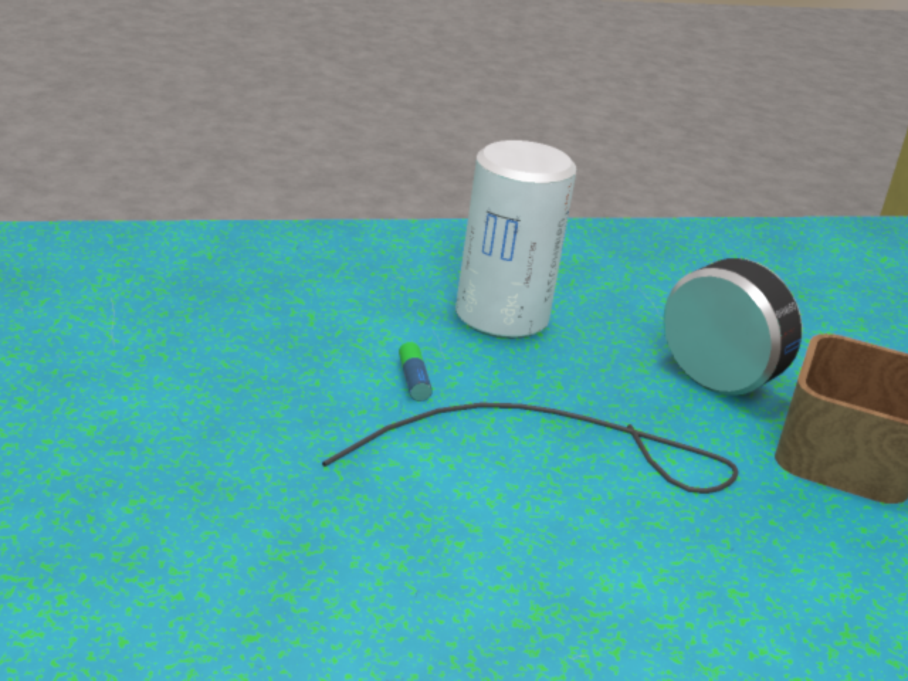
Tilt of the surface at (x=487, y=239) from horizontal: 90°
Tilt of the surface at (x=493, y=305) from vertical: 0°
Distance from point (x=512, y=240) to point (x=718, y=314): 0.14 metres
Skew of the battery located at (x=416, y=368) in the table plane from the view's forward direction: 14°
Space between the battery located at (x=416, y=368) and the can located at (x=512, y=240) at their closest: 0.06 metres
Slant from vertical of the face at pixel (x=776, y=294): 55°
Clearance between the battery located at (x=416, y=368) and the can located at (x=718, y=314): 0.16 metres
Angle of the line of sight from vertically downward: 61°
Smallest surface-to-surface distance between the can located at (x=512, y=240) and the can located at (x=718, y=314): 0.08 metres
